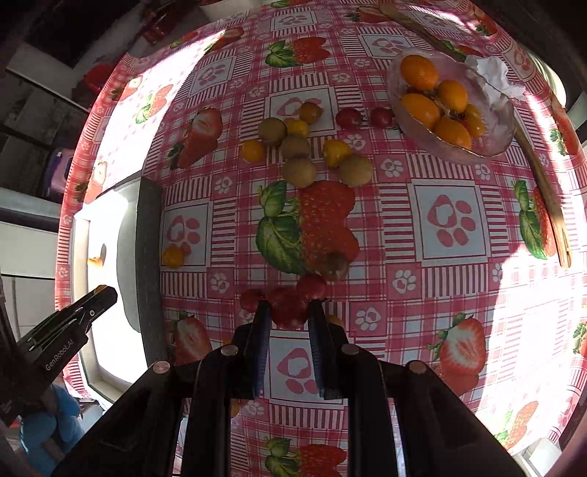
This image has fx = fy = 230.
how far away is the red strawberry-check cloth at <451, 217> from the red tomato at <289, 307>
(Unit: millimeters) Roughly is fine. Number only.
150

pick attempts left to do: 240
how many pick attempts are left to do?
there are 240 pick attempts left to do.

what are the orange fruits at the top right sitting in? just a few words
in a clear bowl

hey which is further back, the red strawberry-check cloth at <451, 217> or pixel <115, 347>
pixel <115, 347>

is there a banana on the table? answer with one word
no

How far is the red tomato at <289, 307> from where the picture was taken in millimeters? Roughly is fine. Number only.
117

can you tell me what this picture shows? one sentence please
a robot gripper reaches over a table with a red and white strawberry-patterned cloth, where small round fruits are scattered near a bowl and a white tray.

